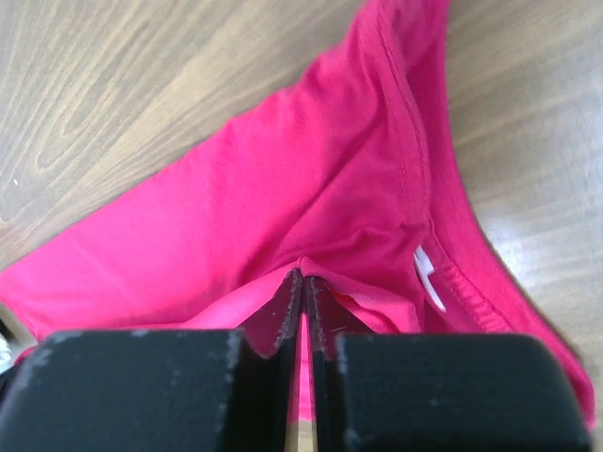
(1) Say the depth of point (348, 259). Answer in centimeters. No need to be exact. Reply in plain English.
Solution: The camera is separated from point (348, 259) by 18 cm.
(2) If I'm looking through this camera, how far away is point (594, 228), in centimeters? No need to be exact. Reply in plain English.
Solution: Looking through the camera, point (594, 228) is about 14 cm away.
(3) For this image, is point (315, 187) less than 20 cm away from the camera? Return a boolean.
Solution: true
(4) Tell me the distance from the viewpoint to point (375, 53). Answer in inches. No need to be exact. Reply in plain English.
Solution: Measured from the camera, point (375, 53) is 5 in away.
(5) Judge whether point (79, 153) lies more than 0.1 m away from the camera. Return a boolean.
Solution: true
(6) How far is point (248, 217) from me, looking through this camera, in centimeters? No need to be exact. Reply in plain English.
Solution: Point (248, 217) has a depth from the camera of 21 cm.
